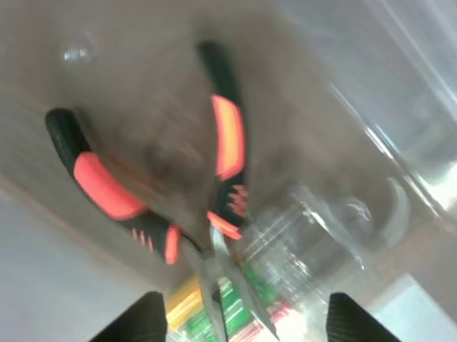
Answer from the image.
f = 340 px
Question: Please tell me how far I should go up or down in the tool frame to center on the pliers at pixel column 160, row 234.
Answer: Shift 0.8 in down.

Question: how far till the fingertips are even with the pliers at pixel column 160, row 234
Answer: 2.7 in or so.

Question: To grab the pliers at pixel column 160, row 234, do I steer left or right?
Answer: Should be left.

